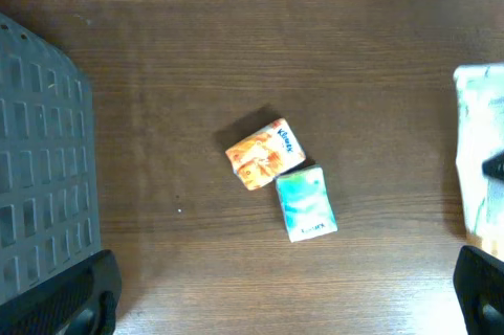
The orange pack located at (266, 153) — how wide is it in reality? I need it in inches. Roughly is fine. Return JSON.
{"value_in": 2}
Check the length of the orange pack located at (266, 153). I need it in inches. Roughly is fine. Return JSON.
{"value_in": 3}
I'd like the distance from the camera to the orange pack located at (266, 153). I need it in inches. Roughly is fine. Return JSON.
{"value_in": 15}
